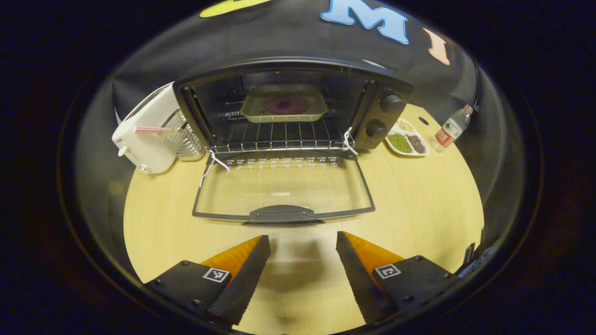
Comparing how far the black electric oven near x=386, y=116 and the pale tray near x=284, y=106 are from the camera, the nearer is the black electric oven.
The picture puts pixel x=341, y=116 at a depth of ten inches.
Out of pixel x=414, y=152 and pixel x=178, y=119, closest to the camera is pixel x=178, y=119.
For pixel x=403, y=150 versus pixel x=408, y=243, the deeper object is pixel x=403, y=150.
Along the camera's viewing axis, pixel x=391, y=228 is eight inches out.
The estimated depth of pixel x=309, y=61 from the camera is five inches.
